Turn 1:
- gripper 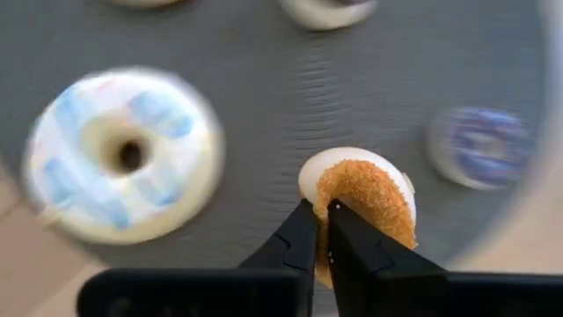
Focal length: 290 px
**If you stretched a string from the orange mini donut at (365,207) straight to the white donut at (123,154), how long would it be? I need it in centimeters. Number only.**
11.4

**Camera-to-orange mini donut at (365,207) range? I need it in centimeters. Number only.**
10.8

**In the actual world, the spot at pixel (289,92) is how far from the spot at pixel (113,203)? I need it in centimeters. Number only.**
11.9

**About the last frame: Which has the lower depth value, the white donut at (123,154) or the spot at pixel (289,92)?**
white donut at (123,154)

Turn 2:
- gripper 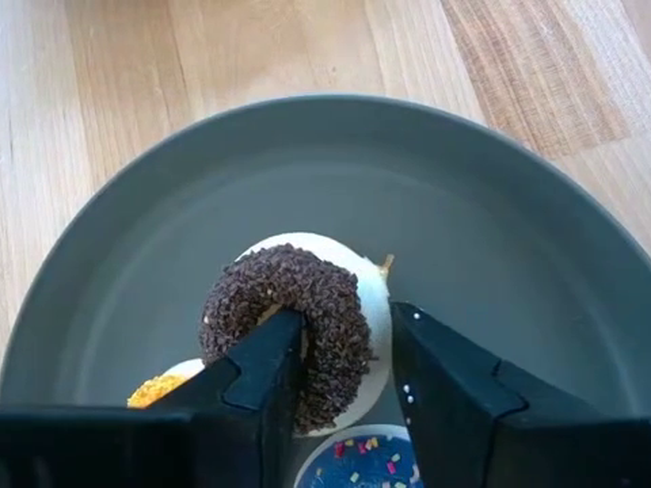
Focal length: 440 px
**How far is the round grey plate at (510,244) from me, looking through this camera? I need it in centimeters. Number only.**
14.2

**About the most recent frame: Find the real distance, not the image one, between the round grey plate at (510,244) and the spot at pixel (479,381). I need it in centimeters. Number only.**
8.4

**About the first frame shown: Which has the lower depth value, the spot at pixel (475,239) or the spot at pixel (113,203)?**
spot at pixel (113,203)

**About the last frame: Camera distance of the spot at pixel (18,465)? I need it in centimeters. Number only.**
3.3

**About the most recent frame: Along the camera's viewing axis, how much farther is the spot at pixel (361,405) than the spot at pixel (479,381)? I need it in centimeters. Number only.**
4.2

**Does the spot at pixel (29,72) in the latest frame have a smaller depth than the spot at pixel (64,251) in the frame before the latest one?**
no

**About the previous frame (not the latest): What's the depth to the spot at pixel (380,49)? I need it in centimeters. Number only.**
20.7

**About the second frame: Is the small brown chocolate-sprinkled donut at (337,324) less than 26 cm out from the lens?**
yes

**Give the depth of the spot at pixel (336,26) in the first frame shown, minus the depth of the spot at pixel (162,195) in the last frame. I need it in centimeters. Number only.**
4.8

